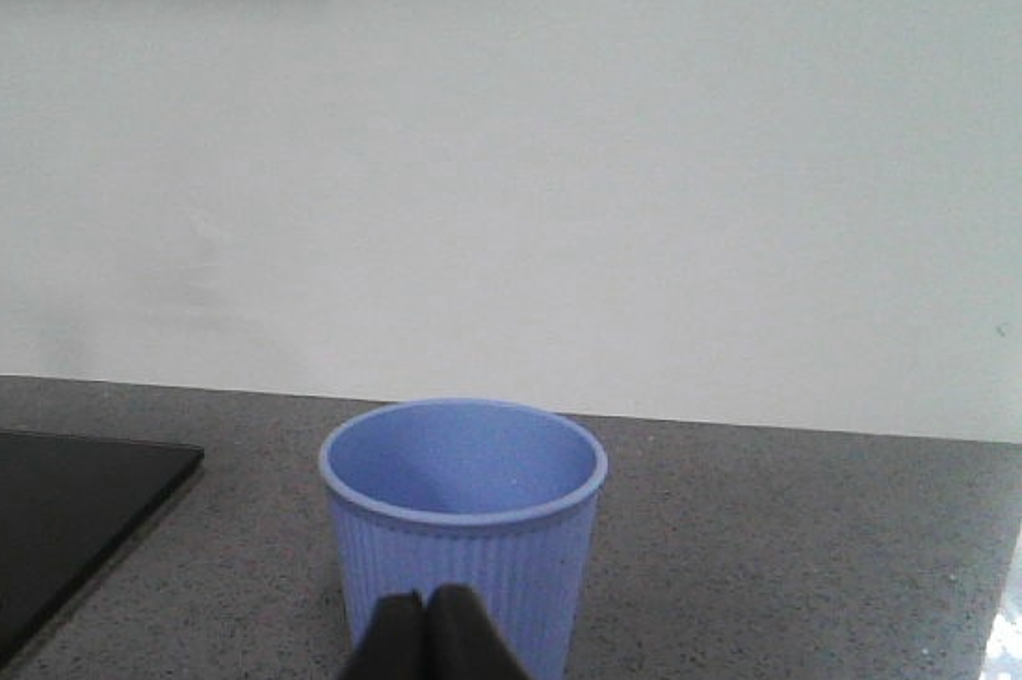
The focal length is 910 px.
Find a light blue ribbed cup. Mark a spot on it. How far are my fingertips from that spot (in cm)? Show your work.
Where the fingertips would meet: at (439, 656), depth ≈ 11.7 cm
Light blue ribbed cup: at (471, 493), depth ≈ 29.9 cm
Ahead = object depth − fingertip depth = 29.9 − 11.7 = 18.2 cm
Right of the fingertips ≈ 1.1 cm
Down from the fingertips ≈ -0.4 cm
Distance = √(ahead² + right² + down²) = √(18.2² + 1.1² + (-0.4)²) = 18.2 cm
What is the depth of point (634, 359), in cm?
55.5
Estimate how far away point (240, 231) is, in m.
0.56
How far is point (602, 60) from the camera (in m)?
0.50
